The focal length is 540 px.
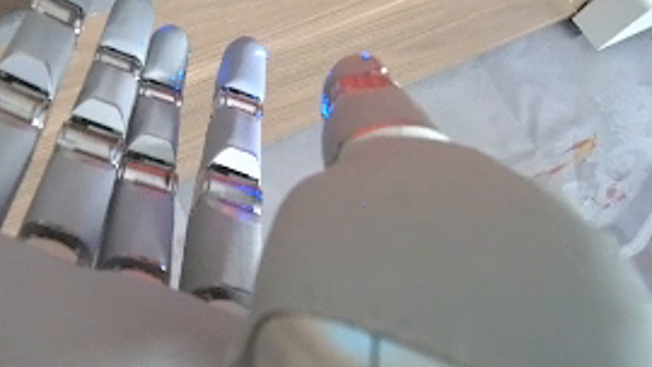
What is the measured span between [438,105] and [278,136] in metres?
0.175

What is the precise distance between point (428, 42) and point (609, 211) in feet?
0.766

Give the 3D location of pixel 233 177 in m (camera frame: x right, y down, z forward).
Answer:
(-0.022, -0.001, 0.124)

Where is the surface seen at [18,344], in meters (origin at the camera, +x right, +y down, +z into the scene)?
(-0.035, 0.017, 0.055)

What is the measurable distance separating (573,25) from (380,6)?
0.387 m

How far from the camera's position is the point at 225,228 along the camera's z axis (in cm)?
11.6

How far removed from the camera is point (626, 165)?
2.063 feet

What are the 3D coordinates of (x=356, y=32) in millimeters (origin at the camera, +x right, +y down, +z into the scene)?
(18, -100, 402)

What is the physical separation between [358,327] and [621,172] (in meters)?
0.632

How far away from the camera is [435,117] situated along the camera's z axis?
58.2 centimetres

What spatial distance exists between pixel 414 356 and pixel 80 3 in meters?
0.118

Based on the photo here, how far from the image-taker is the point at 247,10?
29.3cm

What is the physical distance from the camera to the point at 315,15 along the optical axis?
13.52 inches

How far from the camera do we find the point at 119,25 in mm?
139

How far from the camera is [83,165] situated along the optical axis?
0.104 m

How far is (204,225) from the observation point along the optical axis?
0.377 ft

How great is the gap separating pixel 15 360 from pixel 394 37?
16.74 inches

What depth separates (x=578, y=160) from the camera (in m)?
0.614
